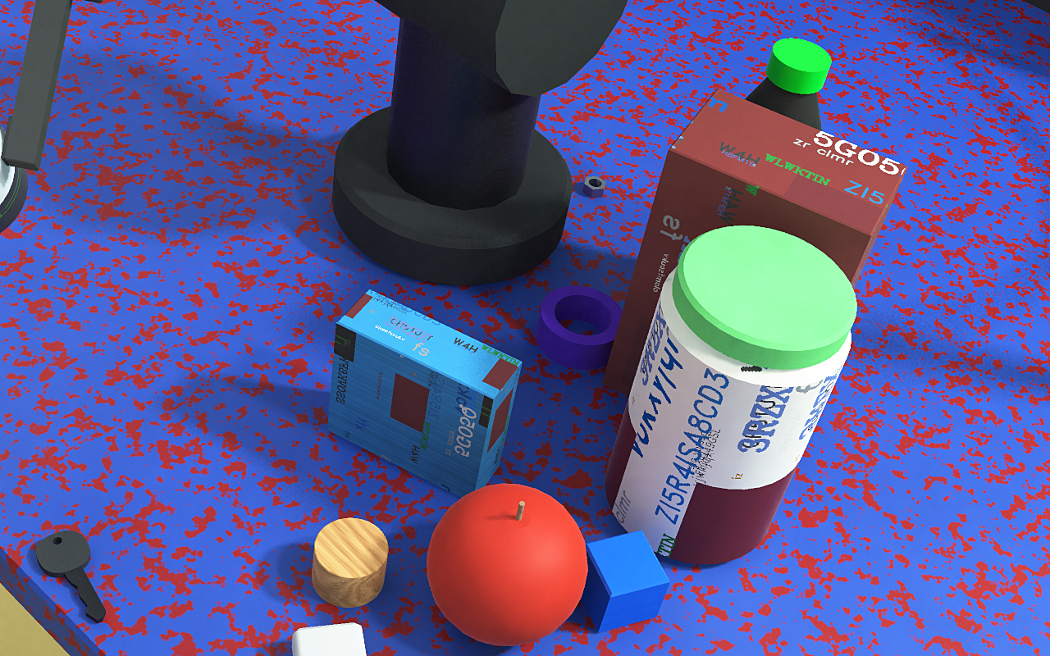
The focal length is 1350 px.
the cylinder at (349, 562) z-depth: 0.596 m
the key at (70, 567) depth: 0.595 m
depth to the jar at (728, 391): 0.568 m
estimated 3D distance, the cylinder at (349, 562) to the key at (70, 567): 0.123 m
d(the nut at (594, 186), the jar at (728, 391)): 0.315 m
the nut at (594, 186) observed depth: 0.857 m
true distance point (327, 640) to point (570, 215): 0.348 m
viewer distance to point (361, 215): 0.758 m
